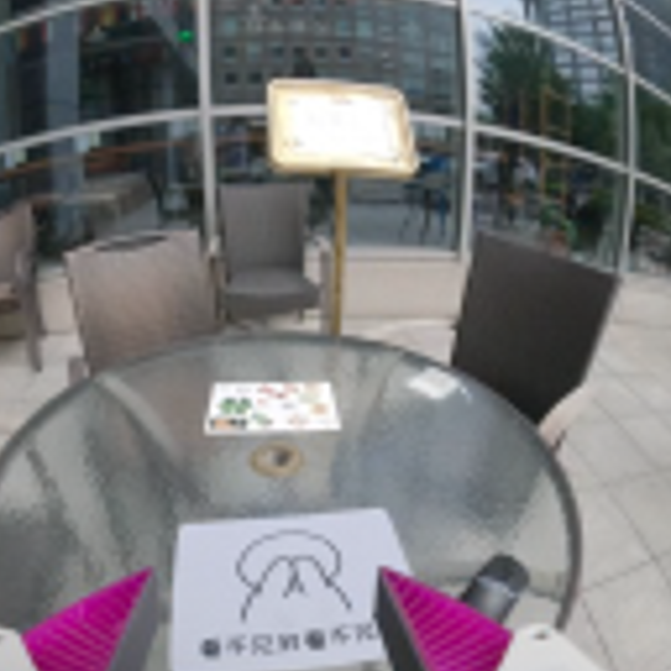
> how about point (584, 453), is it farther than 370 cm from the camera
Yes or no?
No
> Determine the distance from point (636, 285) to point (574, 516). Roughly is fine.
About 412 cm
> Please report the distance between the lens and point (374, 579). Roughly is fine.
About 45 cm
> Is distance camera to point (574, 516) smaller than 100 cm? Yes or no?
Yes
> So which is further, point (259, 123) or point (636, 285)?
Point (636, 285)
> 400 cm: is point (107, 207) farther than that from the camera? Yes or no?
No
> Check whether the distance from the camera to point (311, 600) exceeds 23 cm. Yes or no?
Yes
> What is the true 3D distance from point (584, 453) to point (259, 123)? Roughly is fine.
About 274 cm
